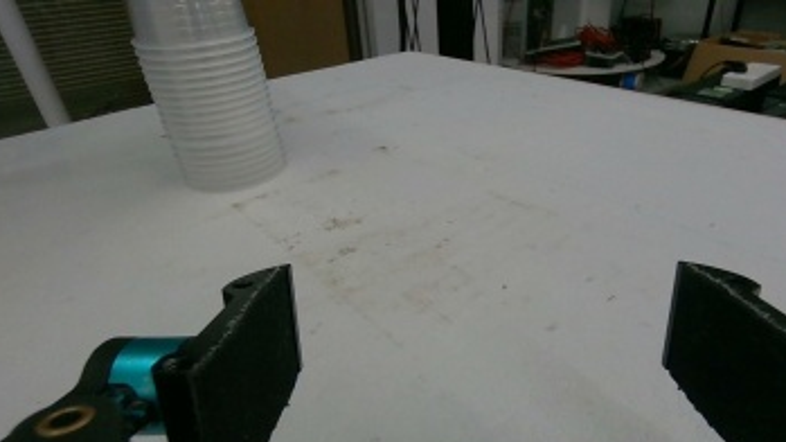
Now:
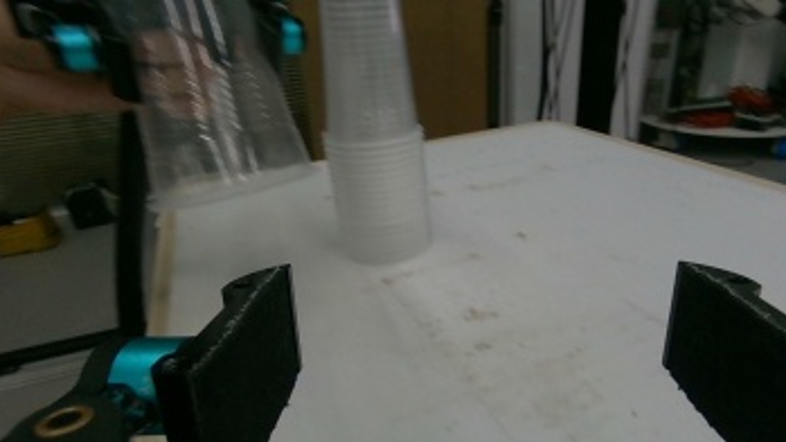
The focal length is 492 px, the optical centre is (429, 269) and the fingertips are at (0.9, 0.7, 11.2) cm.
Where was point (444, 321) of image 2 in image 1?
[304, 234]
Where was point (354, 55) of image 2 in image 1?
out of view
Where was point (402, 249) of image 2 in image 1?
[251, 172]
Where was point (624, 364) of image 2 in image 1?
[493, 245]
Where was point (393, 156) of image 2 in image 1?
[222, 60]
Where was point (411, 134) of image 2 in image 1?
[241, 34]
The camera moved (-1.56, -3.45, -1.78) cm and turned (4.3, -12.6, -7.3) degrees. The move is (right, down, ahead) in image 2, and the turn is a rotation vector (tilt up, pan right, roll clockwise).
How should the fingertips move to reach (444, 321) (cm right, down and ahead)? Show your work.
In image 1: (304, 234)
Lens distortion: small
Without the rotation = (304, 234) rotated by (-4.3, 12.6, 7.3) degrees = (418, 263)
Disparity in y = 263 − 321 = -58 px
Pixels from centre = 263 − 269 = -6 px
Depth = (focal length × move down − pixels from centre × move ahead) / disparity = (492 × (-3.45) − (-6) × (-1.78)) / (-58) = (-1697.4 − 10.68) / (-58) = -1708.08 / (-58) = 29.4 cm
Right of the camera = (x − centre x) × depth / focal length = (444 − 429) × 29.4 / 492 = 0.9 cm
Down from the camera = (y − centre y) × depth / focal length = (321 − 269) × 29.4 / 492 = 3.1 cm
From the fingertips = (right, down, depth) − fingertips = (0.9, 3.1, 29.4) − (0.9, 0.7, 11.2) = (0.0, 2.4, 18.2) cm
Would the fingertips close on that exact spot? no
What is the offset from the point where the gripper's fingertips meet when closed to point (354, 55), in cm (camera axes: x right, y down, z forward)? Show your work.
In image 1: out of view, so can't triangulate
Depth ≈ 29.9 cm
Right of the camera = (x − centre x) × depth / focal length = (354 − 429) × 29.9 / 492 = -4.6 cm
Down from the camera = (y − centre y) × depth / focal length = (55 − 269) × 29.9 / 492 = -13.0 cm
From the fingertips = (right, down, depth) − fingertips = (-4.6, -13.0, 29.9) − (0.9, 0.7, 11.2) = (-5.5, -13.7, 18.7) cm
Would the fingertips close on that exact spot? no
